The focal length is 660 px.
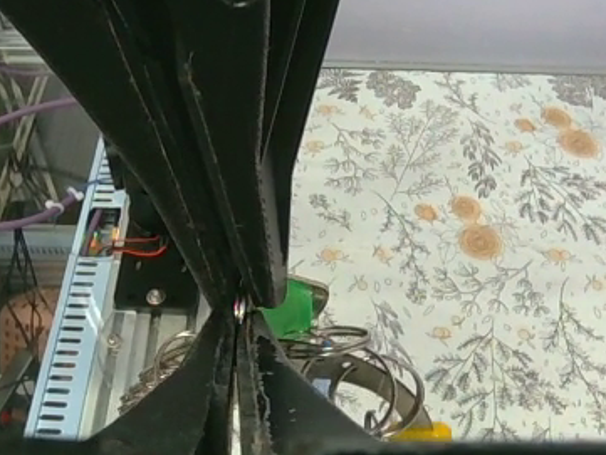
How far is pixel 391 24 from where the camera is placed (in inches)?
31.25

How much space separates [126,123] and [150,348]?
428 millimetres

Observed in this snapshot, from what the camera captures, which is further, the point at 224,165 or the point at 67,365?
the point at 67,365

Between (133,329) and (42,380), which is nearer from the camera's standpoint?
(42,380)

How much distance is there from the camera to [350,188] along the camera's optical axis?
0.638 meters

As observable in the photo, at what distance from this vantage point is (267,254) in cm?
13.5

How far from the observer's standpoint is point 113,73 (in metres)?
0.105

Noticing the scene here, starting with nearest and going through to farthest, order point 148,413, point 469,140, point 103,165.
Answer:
point 148,413, point 103,165, point 469,140

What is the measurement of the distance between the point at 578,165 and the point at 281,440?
66.6 cm

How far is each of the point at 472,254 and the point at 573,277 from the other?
0.283 feet

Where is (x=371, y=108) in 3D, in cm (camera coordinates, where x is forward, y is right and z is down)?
(71.4, 7.2, -12.7)

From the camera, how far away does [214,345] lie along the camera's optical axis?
0.381 feet

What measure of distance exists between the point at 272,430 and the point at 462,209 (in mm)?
573

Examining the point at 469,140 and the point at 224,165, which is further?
the point at 469,140

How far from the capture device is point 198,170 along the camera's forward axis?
0.122 meters

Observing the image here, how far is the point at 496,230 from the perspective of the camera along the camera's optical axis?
0.617 m

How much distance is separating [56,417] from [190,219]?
406 mm

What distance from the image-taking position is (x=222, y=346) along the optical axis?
0.115 m

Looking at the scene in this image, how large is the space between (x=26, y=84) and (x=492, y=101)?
51.4 cm

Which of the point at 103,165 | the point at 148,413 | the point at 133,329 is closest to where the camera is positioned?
the point at 148,413

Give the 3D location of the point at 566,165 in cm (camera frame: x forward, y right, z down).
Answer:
(67.6, 25.9, -6.1)

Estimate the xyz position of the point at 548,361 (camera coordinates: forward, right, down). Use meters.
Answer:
(0.534, 0.192, 0.106)

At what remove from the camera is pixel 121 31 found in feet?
0.329
